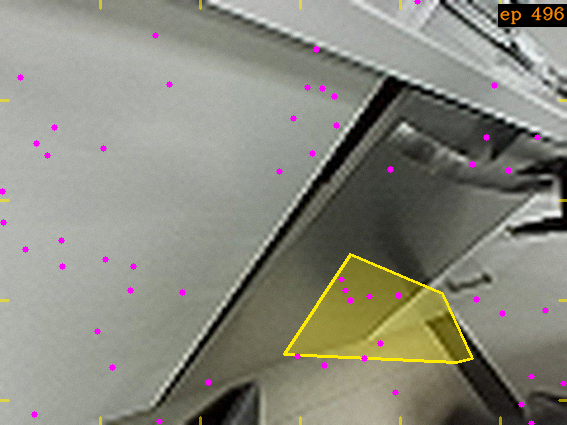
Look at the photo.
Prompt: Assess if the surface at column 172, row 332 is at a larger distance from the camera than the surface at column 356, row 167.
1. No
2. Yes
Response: 2. Yes

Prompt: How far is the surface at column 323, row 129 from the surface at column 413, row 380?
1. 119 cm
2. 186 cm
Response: 1. 119 cm

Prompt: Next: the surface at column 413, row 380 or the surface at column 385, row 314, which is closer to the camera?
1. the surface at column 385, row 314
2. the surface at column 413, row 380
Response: 1. the surface at column 385, row 314

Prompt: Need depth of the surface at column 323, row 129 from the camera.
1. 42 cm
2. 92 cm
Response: 1. 42 cm

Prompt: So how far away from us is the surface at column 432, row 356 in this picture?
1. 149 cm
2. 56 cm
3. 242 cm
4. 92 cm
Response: 1. 149 cm

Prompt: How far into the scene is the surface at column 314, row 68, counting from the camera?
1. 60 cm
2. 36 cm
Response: 2. 36 cm

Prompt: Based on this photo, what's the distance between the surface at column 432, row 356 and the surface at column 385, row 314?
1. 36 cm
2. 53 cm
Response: 2. 53 cm

